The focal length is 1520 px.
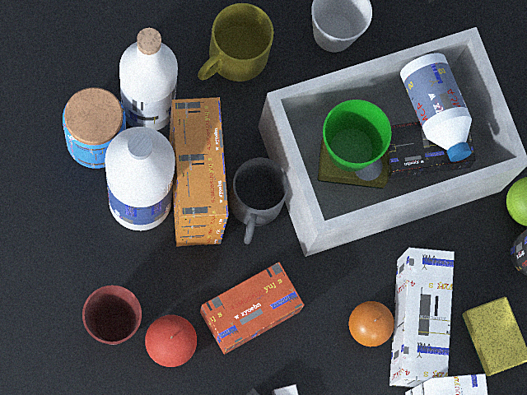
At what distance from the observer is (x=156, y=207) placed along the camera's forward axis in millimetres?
2007

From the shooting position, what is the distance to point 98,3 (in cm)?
219.4

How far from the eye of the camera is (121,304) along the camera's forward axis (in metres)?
2.077

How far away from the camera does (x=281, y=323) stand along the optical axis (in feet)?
6.934

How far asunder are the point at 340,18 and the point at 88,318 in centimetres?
57.7

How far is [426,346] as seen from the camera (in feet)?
6.634

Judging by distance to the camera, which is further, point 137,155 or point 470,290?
point 470,290

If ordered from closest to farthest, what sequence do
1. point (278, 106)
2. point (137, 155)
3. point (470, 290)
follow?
point (137, 155) → point (278, 106) → point (470, 290)

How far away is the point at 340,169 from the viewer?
2125 millimetres

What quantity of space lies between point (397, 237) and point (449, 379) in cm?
30.2

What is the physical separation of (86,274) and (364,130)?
433 mm

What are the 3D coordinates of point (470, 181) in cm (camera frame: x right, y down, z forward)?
(27.3, -2.1, 200.3)

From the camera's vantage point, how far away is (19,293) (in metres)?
2.094

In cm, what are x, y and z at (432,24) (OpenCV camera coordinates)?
(24.8, -25.4, 222.7)

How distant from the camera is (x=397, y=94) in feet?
7.206

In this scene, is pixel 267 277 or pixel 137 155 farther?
pixel 267 277

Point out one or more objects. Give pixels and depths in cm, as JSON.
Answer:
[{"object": "sponge", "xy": [496, 336], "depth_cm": 209.6}, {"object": "cup", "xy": [356, 134], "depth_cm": 209.4}]

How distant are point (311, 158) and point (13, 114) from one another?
427 millimetres
